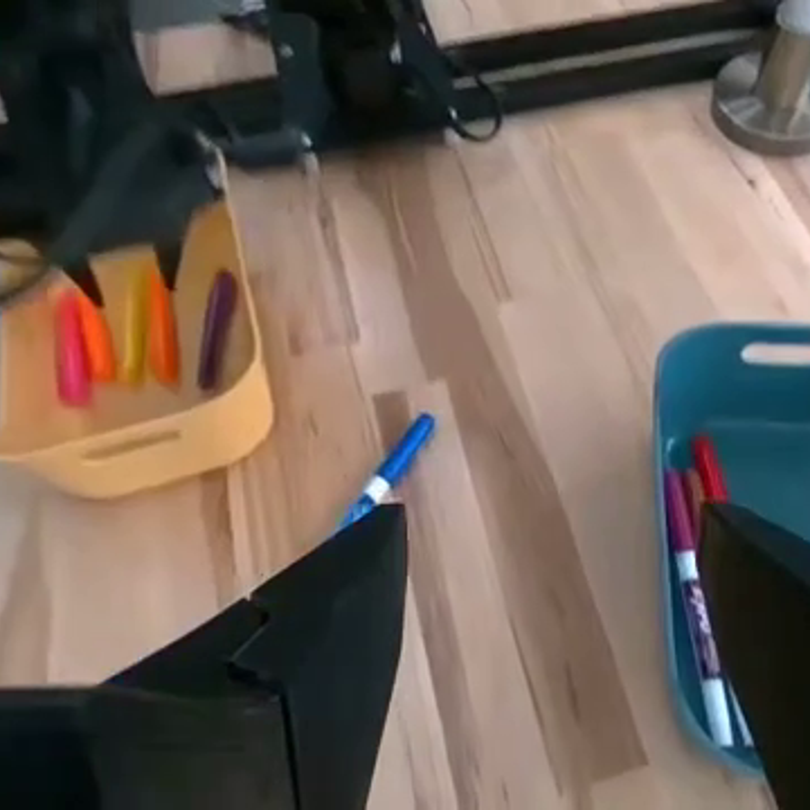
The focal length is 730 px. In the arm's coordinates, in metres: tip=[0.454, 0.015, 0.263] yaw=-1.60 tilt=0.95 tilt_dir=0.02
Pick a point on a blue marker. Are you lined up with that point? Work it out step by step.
Blue marker: pixel (397, 460)
Where the gripper would land, going straight down: (555, 771)
Error right in the picture ≈ -0.081 m
Error up in the picture ≈ 0.153 m
Picture right, in the arm's axes = (cos(yaw), sin(yaw)) = (cos(-1.60), sin(-1.60)) = (-0.029, -1.000)
Picture up, in the arm's axes = (-sin(yaw), cos(yaw)) = (1.000, -0.029)
Move = error right × picture right + error up × picture up = -0.081 × (-0.029, -1.000) + 0.153 × (1.000, -0.029) = (0.155, 0.077) m
New position = tip + move = (0.454, 0.015) + (0.155, 0.077) = (0.609, 0.092) m
Distance to move = √(0.155² + 0.077²) = 0.173 m
Lined up (within 0.02 m)? 0.173 ≥ 0.02, so no
